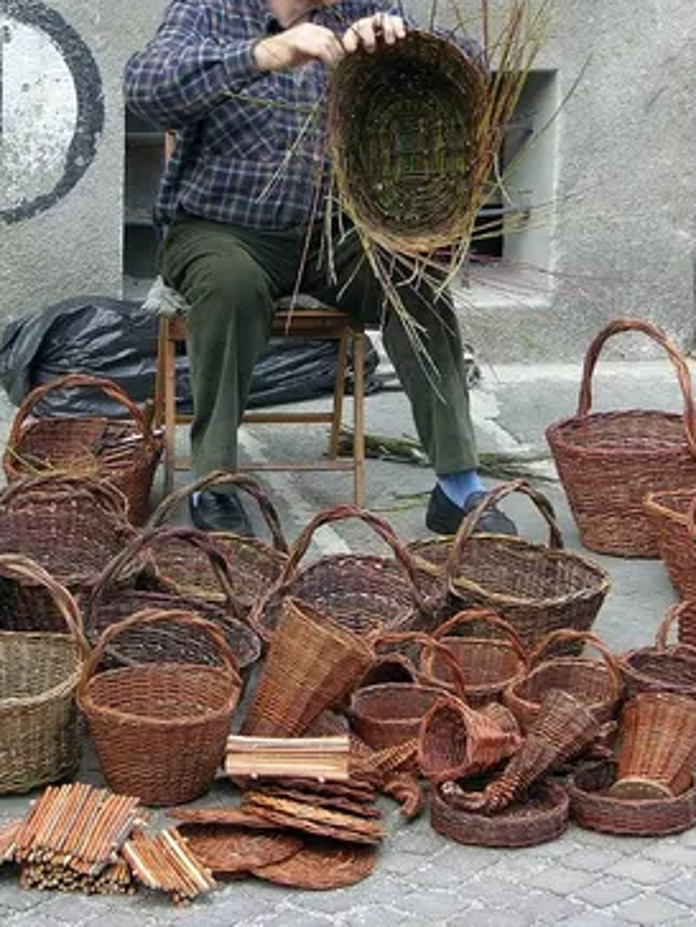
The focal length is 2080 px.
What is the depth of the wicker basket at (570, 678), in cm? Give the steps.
Endpoints: (503, 691), (622, 691)
True size: about 23.8 cm
Size in pixels = 622 - 503 = 119 px
Distance = focal length * true size / size in pixels = 2080 * 23.8 / 119 = 416.0 cm
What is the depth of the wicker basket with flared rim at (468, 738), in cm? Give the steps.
Endpoints: (418, 738), (520, 738)
True size: about 19.4 cm
Size in pixels = 520 - 418 = 102 px
Distance = focal length * true size / size in pixels = 2080 * 19.4 / 102 = 395.6 cm
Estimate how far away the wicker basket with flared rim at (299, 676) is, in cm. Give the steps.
Endpoints: (306, 605), (247, 735)
True size: about 27.8 cm
Size in pixels = sqrt((306 - 247)^2 + (735 - 605)^2) = 143 px
Distance = focal length * true size / size in pixels = 2080 * 27.8 / 143 = 404.4 cm
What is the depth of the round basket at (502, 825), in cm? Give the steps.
Endpoints: (429, 823), (570, 810)
True size: about 25.8 cm
Size in pixels = sqrt((570 - 429)^2 + (823 - 810)^2) = 142 px
Distance = focal length * true size / size in pixels = 2080 * 25.8 / 142 = 377.9 cm
